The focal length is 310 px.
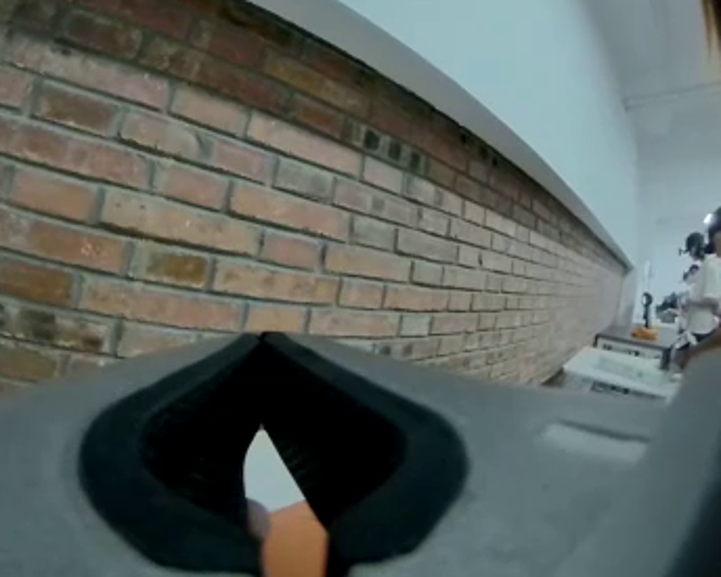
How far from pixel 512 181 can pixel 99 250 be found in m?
1.140

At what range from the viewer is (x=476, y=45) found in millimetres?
536

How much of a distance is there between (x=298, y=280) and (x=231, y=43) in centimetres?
40.8

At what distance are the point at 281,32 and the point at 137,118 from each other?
0.953 ft

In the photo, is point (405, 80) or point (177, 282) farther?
point (405, 80)

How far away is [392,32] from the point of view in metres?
0.380

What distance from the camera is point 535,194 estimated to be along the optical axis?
3.857 ft

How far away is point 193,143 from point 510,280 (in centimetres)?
106.8

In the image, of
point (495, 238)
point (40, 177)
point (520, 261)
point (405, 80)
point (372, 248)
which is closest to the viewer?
point (40, 177)

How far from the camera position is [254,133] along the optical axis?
0.419m

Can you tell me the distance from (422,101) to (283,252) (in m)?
0.481

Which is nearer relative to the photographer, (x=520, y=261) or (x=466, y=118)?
(x=466, y=118)

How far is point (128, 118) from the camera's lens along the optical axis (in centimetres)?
29.3

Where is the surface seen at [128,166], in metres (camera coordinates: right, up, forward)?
(-0.297, 0.144, 0.314)

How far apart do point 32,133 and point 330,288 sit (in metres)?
0.530

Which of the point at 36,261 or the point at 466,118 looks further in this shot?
the point at 466,118

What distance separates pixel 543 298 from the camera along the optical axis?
141.6cm

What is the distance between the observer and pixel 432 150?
27.91 inches

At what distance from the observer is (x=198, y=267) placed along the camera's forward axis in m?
0.418

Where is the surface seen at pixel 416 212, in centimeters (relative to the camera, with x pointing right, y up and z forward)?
(12.6, 16.1, 70.6)

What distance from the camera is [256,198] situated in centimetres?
45.1

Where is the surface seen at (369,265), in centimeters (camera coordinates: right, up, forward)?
(1.9, 4.5, 64.3)

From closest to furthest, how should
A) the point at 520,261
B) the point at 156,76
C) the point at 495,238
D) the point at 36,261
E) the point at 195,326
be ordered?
1. the point at 36,261
2. the point at 156,76
3. the point at 195,326
4. the point at 495,238
5. the point at 520,261
